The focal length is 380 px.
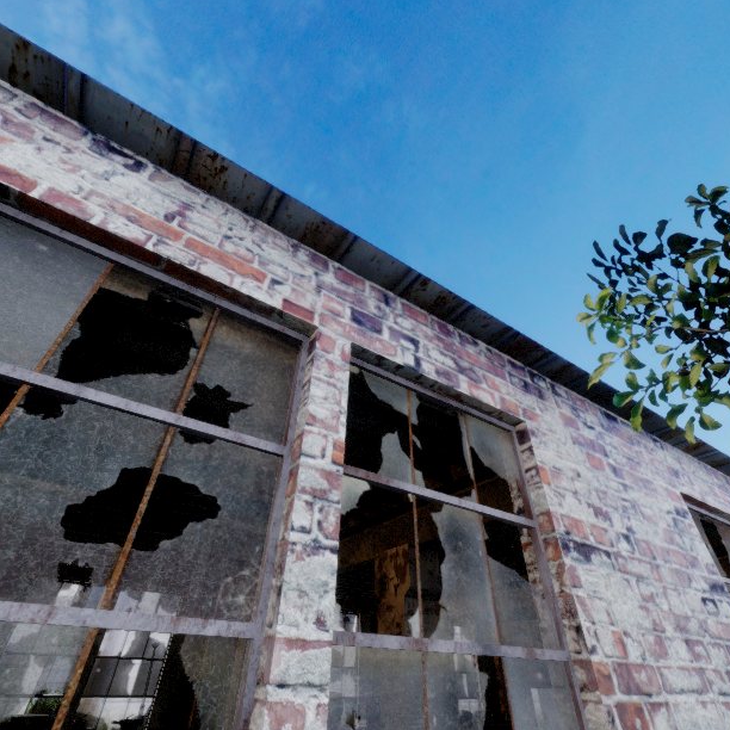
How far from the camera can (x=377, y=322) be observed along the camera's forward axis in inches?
110

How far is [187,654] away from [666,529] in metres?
12.4

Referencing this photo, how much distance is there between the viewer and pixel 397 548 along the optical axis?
5.53 metres

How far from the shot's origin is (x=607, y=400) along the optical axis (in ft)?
13.8

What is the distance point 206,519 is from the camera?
663 centimetres

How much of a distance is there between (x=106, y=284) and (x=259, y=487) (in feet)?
12.7

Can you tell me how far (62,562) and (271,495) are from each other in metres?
8.31

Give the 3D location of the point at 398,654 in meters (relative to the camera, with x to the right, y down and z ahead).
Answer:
(0.43, 3.65, 4.77)

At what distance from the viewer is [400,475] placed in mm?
5220

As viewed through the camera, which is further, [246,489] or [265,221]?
[246,489]

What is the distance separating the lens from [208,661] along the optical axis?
1058cm

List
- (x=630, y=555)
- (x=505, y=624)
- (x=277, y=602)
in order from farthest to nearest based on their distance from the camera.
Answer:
(x=505, y=624)
(x=630, y=555)
(x=277, y=602)

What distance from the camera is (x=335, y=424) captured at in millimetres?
2078

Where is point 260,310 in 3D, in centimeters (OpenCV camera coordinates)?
(-63, -33, 231)

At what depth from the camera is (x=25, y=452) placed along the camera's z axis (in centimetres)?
477

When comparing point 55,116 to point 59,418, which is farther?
point 59,418

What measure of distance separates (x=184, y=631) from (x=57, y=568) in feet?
40.6

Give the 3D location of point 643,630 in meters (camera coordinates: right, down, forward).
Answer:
(1.92, 1.83, 2.63)

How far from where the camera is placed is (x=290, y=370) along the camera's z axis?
328 centimetres

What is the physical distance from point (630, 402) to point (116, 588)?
1305 cm

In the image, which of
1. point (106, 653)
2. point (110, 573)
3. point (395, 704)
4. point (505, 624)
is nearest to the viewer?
point (395, 704)

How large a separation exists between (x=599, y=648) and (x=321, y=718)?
6.23 feet

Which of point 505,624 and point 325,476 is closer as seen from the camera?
point 325,476
